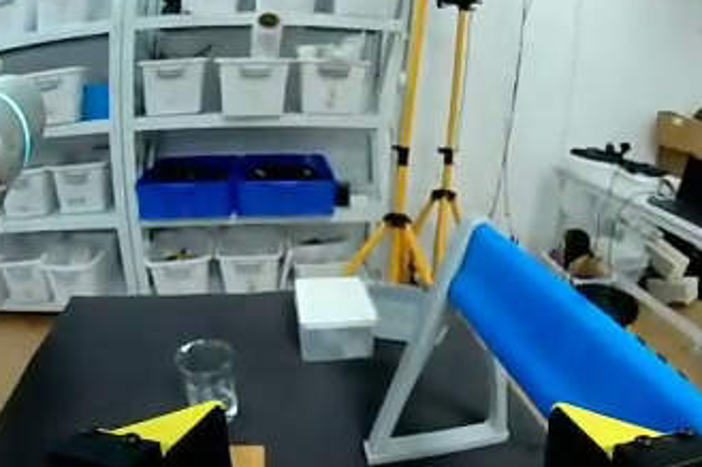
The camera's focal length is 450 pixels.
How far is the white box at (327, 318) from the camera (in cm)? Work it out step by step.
Physical span: about 10.4 cm
Endpoints: (299, 321), (375, 314)
Apparent span = sqrt((375 - 299)^2 + (321 - 314)^2) = 76 px
Depth = focal length * physical span / apparent span = 450 * 10.4 / 76 = 61.6 cm
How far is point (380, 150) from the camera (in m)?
2.331
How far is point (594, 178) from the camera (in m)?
2.124
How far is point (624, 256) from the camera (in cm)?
253.5
